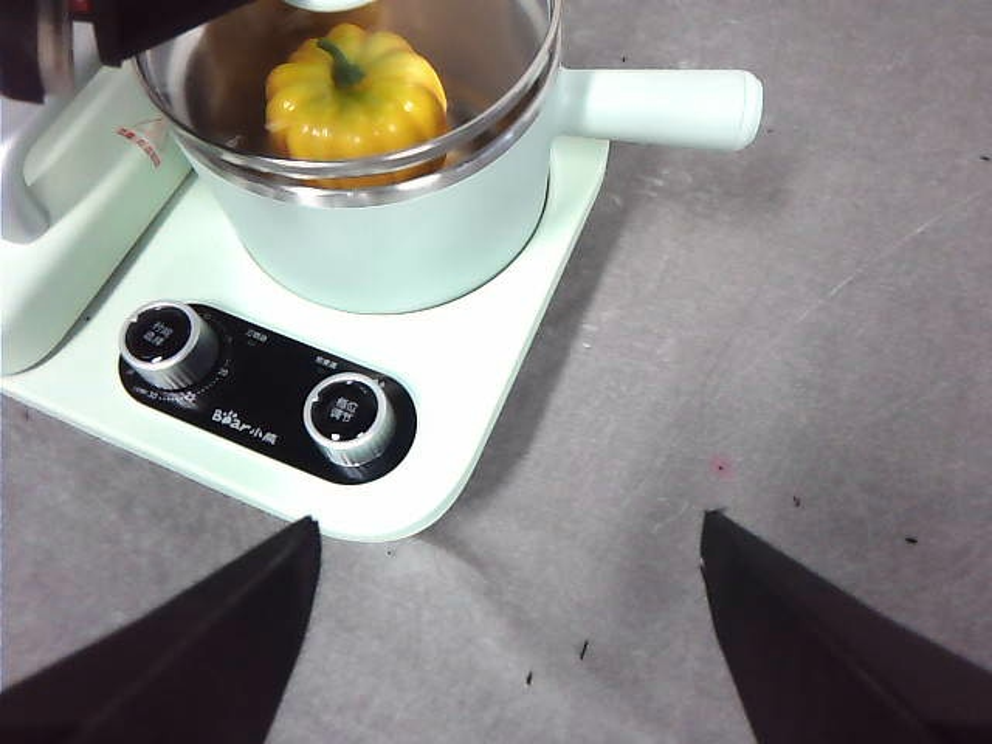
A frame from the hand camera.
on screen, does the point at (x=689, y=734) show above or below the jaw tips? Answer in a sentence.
The point at (x=689, y=734) appears below the jaw tips in the shot.

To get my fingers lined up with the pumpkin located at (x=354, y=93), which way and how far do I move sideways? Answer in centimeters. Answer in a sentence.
The TCP must translate sideways to align with the pumpkin located at (x=354, y=93), by 7 cm to the left.

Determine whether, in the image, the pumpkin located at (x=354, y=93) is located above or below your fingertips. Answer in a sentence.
The pumpkin located at (x=354, y=93) appears above the fingertips in the image.

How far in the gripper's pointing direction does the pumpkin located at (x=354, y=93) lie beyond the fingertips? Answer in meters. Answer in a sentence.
The gripper's remaining advance to be level with the pumpkin located at (x=354, y=93) is 0.22 m.

